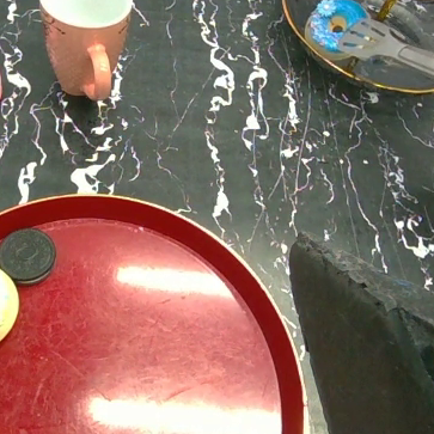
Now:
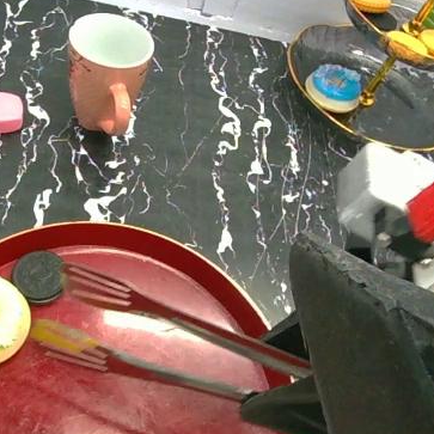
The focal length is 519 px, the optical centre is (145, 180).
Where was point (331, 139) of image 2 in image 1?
[332, 85]
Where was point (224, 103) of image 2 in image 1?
[215, 55]
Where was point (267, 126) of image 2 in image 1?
[262, 76]
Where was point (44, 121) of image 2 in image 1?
[25, 89]
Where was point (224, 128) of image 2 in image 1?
[216, 82]
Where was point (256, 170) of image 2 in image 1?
[252, 125]
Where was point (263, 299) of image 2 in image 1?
[263, 263]
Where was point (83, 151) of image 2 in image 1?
[67, 118]
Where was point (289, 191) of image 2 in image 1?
[288, 146]
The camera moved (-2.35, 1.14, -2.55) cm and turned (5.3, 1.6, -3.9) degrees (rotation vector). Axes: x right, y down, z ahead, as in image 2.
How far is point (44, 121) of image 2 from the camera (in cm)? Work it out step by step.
Same point in image 1: (25, 89)
Lens distortion: small
Without the rotation = (25, 89) rotated by (-5.3, -1.6, 3.9) degrees = (16, 129)
Parallax in x = 16 - 44 = -28 px
Pixels from centre = 16 - 145 = -129 px
Depth = (focal length * move right - pixels from centre * move ahead) / parallax = (519 * (-2.35) - (-129) * (-2.55)) / (-28) = (-1219.65 - 328.95) / (-28) = -1548.6 / (-28) = 55.3 cm
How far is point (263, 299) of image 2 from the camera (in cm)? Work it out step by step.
Same point in image 1: (263, 263)
Lens distortion: small
Without the rotation = (263, 263) rotated by (-5.3, -1.6, 3.9) degrees = (242, 320)
Parallax in x = 242 - 263 = -21 px
Pixels from centre = 242 - 145 = 97 px
Depth = (focal length * move right - pixels from centre * move ahead) / parallax = (519 * (-2.35) - 97 * (-2.55)) / (-21) = (-1219.65 - (-247.35)) / (-21) = -972.3 / (-21) = 46.3 cm
